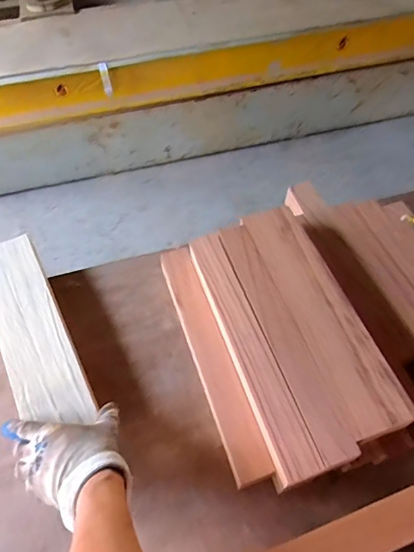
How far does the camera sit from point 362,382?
544mm

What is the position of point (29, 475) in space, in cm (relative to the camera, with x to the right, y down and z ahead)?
(-20.7, 23.2, 49.8)

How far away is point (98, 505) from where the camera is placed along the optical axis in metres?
0.392

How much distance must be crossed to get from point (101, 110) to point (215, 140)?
1.572ft

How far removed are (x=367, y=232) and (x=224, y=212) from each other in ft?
3.767

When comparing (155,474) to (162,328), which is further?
(162,328)

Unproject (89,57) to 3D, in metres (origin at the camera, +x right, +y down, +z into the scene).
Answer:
(-0.410, -0.766, 1.475)

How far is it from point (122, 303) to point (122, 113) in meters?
1.168

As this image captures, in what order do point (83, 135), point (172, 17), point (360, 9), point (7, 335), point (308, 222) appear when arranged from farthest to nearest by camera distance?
point (83, 135)
point (172, 17)
point (360, 9)
point (308, 222)
point (7, 335)

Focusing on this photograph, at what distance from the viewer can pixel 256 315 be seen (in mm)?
606

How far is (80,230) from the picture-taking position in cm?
174.2

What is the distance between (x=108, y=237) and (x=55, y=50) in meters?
0.684

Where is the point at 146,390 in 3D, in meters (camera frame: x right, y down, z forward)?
(-0.091, 0.172, 0.640)

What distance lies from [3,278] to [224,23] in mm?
1375

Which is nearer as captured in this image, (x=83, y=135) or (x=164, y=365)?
(x=164, y=365)

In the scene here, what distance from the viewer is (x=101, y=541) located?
0.350 m

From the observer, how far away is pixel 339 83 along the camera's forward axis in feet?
5.352

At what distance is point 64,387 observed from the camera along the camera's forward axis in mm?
594

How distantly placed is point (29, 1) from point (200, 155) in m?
0.914

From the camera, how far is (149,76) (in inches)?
61.00

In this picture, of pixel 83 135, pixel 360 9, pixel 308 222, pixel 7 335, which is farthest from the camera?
pixel 83 135

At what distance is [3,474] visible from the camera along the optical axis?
22.41 inches

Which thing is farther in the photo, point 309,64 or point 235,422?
point 309,64
